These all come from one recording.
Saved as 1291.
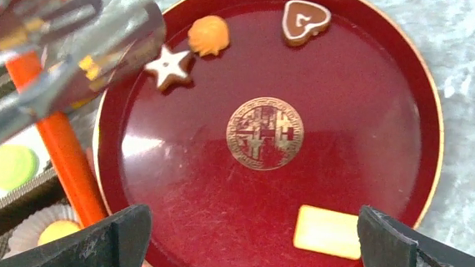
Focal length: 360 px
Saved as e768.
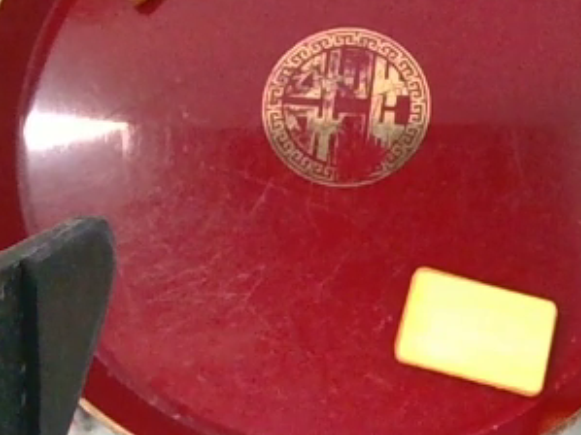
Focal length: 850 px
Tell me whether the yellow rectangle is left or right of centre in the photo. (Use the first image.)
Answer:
right
